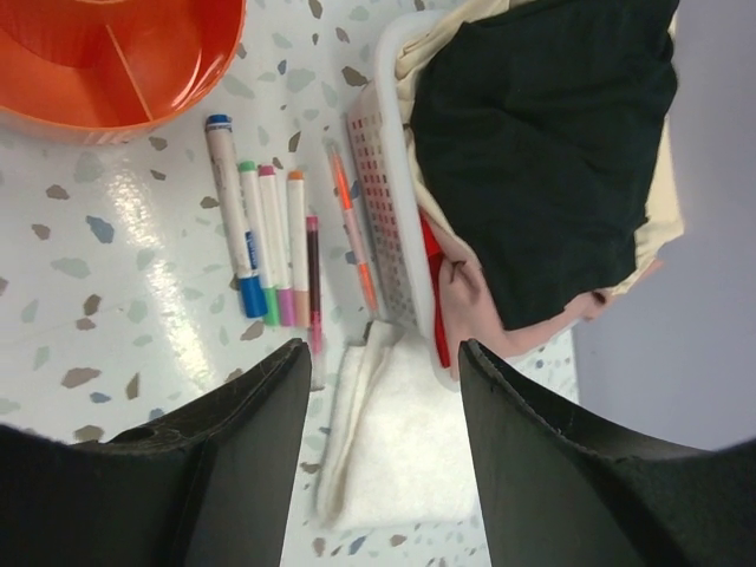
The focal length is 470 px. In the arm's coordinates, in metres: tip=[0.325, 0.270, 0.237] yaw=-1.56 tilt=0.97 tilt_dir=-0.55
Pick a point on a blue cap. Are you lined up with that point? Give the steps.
Blue cap: pixel (253, 298)
Spot straight below the gripper: (191, 289)
Gap right in the picture: about 0.040 m
Gap up in the picture: about -0.008 m
Picture right, in the arm's axes = (cos(yaw), sin(yaw)) = (cos(-1.56), sin(-1.56)) = (0.011, -1.000)
Picture up, in the arm's axes = (-sin(yaw), cos(yaw)) = (1.000, 0.011)
Move = gap right * picture right + gap up * picture up = 0.040 * (0.011, -1.000) + (-0.008) * (1.000, 0.011) = (-0.008, -0.040) m
Goal = tip + move = (0.325, 0.270) + (-0.008, -0.040) = (0.317, 0.230) m
Distance to move = sqrt((-0.008)^2 + (-0.040)^2) = 0.041 m
Lined up (within 0.02 m)? 0.041 >= 0.02, so no
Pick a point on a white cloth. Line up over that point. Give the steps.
White cloth: pixel (397, 467)
Spot straight below the gripper: (191, 289)
Gap right in the picture: about 0.162 m
Gap up in the picture: about -0.171 m
Picture right, in the arm's axes = (cos(yaw), sin(yaw)) = (cos(-1.56), sin(-1.56)) = (0.011, -1.000)
Picture up, in the arm's axes = (-sin(yaw), cos(yaw)) = (1.000, 0.011)
Move = gap right * picture right + gap up * picture up = 0.162 * (0.011, -1.000) + (-0.171) * (1.000, 0.011) = (-0.169, -0.164) m
Goal = tip + move = (0.325, 0.270) + (-0.169, -0.164) = (0.156, 0.106) m
Distance to move = sqrt((-0.169)^2 + (-0.164)^2) = 0.235 m
Lined up before moving (within 0.02 m)? 0.235 >= 0.02, so no
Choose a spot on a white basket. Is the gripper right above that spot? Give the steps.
White basket: pixel (399, 221)
Spot straight below the gripper: (191, 289)
Gap right in the picture: about 0.103 m
Gap up in the picture: about 0.046 m
Picture right, in the arm's axes = (cos(yaw), sin(yaw)) = (cos(-1.56), sin(-1.56)) = (0.011, -1.000)
Picture up, in the arm's axes = (-sin(yaw), cos(yaw)) = (1.000, 0.011)
Move = gap right * picture right + gap up * picture up = 0.103 * (0.011, -1.000) + 0.046 * (1.000, 0.011) = (0.047, -0.102) m
Goal = tip + move = (0.325, 0.270) + (0.047, -0.102) = (0.372, 0.168) m
Distance to move = sqrt(0.047^2 + (-0.102)^2) = 0.112 m
Lined up (within 0.02 m)? 0.112 >= 0.02, so no
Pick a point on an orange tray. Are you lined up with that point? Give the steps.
Orange tray: pixel (96, 71)
Spot straight below the gripper: (191, 289)
Gap right in the picture: about -0.055 m
Gap up in the picture: about 0.127 m
Picture right, in the arm's axes = (cos(yaw), sin(yaw)) = (cos(-1.56), sin(-1.56)) = (0.011, -1.000)
Picture up, in the arm's axes = (-sin(yaw), cos(yaw)) = (1.000, 0.011)
Move = gap right * picture right + gap up * picture up = -0.055 * (0.011, -1.000) + 0.127 * (1.000, 0.011) = (0.126, 0.056) m
Goal = tip + move = (0.325, 0.270) + (0.126, 0.056) = (0.451, 0.326) m
Distance to move = sqrt(0.126^2 + 0.056^2) = 0.138 m
Lined up (within 0.02 m)? 0.138 >= 0.02, so no
